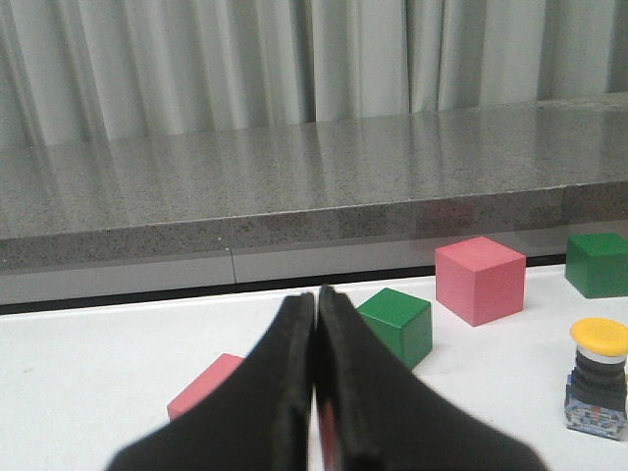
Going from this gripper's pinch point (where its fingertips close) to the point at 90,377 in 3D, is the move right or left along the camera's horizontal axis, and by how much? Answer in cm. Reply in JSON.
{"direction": "left", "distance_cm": 20.3}

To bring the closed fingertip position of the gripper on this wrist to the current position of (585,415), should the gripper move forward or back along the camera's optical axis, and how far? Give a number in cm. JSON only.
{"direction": "forward", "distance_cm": 21.5}

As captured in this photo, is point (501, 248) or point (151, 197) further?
point (151, 197)

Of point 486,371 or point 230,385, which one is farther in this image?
point 486,371

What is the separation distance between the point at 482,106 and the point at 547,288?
66.3 cm

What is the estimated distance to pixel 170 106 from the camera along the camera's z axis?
1084 millimetres

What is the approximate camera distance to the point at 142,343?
1.594 feet

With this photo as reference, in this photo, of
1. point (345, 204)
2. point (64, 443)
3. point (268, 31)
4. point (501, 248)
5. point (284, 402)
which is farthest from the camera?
point (268, 31)

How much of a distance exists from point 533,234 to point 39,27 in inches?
41.14

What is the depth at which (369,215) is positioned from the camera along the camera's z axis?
0.532 metres

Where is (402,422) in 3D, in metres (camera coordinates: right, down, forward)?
(0.011, 0.026, 0.061)

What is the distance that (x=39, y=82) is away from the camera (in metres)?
1.056

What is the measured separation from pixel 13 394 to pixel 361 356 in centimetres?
45.9

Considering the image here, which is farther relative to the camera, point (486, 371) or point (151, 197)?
point (151, 197)

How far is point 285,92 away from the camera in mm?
1076

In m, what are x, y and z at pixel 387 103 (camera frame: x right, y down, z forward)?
(0.162, -0.250, 1.082)

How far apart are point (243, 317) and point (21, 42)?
0.877m

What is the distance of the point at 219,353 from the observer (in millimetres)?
458

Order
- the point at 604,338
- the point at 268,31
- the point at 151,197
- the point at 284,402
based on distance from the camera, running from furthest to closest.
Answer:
the point at 268,31 > the point at 151,197 > the point at 604,338 > the point at 284,402

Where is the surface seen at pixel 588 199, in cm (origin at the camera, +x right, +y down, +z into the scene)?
(29.6, -1.7, 52.8)

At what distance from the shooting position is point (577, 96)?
3.598ft

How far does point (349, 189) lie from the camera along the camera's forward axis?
0.585 meters

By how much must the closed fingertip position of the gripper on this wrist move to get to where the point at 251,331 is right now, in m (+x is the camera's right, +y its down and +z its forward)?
(-0.063, 0.084, 0.373)

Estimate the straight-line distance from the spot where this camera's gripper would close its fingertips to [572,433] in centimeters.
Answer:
30.9

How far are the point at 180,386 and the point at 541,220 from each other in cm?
40.9

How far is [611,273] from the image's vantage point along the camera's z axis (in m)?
0.478
